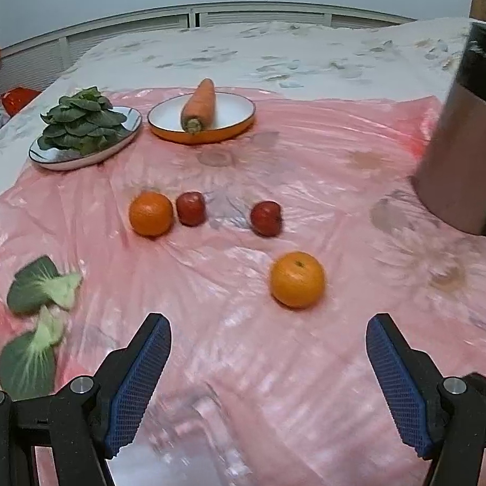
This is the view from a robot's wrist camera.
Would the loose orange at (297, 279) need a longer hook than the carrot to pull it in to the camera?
no

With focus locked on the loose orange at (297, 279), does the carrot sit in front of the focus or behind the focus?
behind the focus

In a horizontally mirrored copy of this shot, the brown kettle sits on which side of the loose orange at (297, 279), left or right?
left

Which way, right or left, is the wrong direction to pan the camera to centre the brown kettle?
left

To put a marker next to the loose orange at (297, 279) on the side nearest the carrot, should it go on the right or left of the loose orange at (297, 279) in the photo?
left

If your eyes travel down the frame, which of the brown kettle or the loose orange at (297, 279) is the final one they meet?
the loose orange

